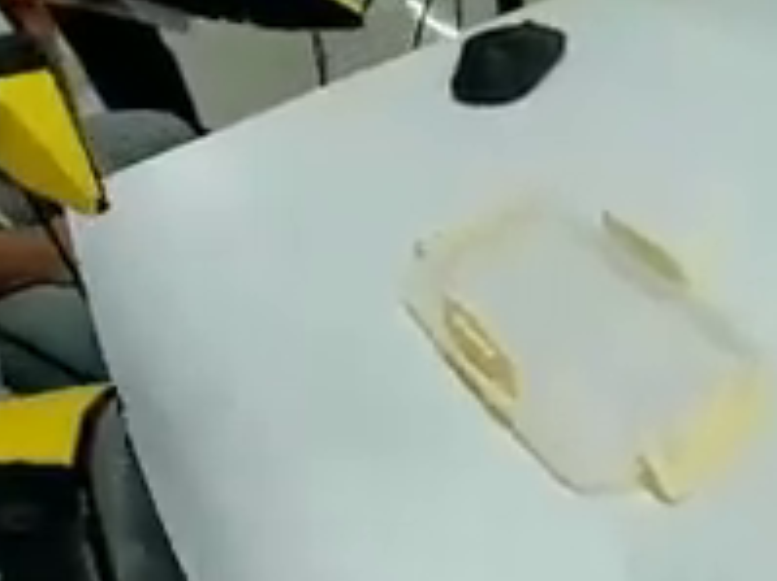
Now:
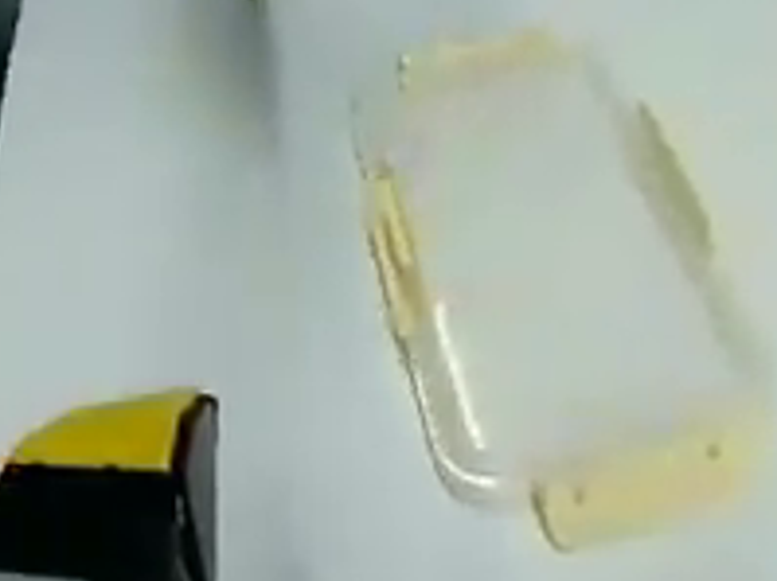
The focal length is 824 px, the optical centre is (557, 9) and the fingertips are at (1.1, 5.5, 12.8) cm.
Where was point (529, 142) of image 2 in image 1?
[530, 265]
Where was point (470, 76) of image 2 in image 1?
[473, 239]
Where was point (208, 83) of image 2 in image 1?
[261, 319]
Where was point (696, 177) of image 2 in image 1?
[660, 240]
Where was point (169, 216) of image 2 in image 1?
[289, 406]
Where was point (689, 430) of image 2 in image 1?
[723, 398]
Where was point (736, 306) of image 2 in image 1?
[721, 315]
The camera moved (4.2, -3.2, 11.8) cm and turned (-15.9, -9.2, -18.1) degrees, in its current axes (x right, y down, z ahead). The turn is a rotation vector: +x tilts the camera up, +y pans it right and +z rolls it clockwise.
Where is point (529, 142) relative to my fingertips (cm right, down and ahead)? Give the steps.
Match in image 1: (530, 265)
Lens distortion: too large to triangulate
Depth: about 31.7 cm
Right of the camera = (x - centre x) * depth / focal length = (529 - 557) * 31.7 / 824 = -1.1 cm
Down from the camera = (y - centre y) * depth / focal length = (142 - 9) * 31.7 / 824 = 5.1 cm
From the fingertips = (right, down, depth) - fingertips = (-1.1, 5.1, 31.7) - (1.1, 5.5, 12.8) = (-2.2, -0.4, 18.9) cm
Between the fingers? no
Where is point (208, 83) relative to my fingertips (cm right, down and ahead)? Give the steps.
Match in image 1: (261, 319)
Lens distortion: too large to triangulate
Depth: about 32.7 cm
Right of the camera: about -14.8 cm
Down from the camera: about 3.2 cm
From the fingertips = (right, down, depth) - fingertips = (-14.8, 3.2, 32.7) - (1.1, 5.5, 12.8) = (-15.9, -2.3, 19.9) cm
Between the fingers? no
